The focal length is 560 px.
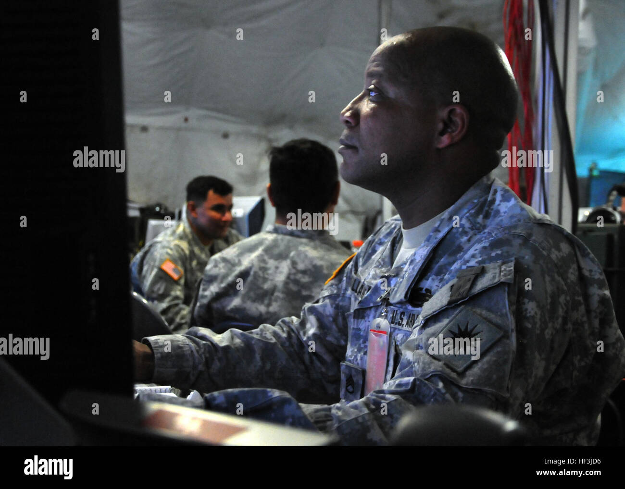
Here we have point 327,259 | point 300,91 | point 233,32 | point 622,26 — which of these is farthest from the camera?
point 300,91

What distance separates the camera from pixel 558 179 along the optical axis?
168 centimetres

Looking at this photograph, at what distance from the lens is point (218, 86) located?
17.5ft

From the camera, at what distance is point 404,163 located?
1.03m

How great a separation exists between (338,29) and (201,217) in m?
2.15

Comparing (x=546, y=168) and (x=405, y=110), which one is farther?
(x=546, y=168)

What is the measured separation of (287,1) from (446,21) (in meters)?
1.16

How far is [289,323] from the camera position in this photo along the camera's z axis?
118cm

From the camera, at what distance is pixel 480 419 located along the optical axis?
1.02 feet

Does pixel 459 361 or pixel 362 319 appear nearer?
pixel 459 361

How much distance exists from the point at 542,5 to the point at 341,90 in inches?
148

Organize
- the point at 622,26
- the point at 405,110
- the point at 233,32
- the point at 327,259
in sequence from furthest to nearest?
the point at 233,32 > the point at 622,26 > the point at 327,259 > the point at 405,110

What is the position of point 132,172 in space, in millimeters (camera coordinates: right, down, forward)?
(-1914, -769, 5969)

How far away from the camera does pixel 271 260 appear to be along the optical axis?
197 centimetres

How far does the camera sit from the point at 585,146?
430cm

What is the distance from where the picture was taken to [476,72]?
3.27 ft

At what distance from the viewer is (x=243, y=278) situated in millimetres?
1977

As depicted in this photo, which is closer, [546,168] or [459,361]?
[459,361]

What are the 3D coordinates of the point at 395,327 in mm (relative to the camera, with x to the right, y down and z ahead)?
(139, 138, 936)

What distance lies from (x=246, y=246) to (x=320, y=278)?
11.9 inches

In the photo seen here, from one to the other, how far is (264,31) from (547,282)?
4084mm

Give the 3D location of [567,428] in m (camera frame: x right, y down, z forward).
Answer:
(0.40, 0.29, 0.89)

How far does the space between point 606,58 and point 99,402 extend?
423 cm
